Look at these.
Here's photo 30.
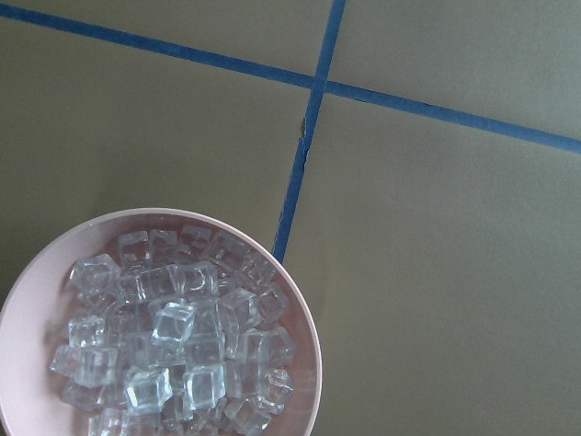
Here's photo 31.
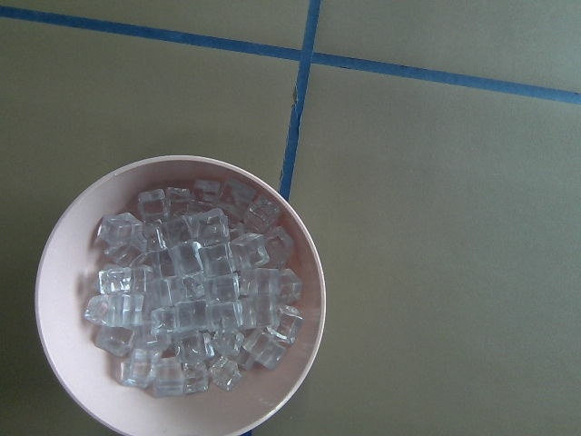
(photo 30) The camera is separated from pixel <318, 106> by 13.6 in.
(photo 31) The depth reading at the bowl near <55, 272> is 12.0 in.
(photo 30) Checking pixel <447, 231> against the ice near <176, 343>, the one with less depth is the ice near <176, 343>.
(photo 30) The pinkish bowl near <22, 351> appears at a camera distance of 11.0 in.
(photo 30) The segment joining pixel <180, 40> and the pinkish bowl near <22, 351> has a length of 10.1 in.
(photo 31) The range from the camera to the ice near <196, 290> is 13.0 in.
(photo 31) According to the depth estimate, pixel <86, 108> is 15.3 in from the camera.
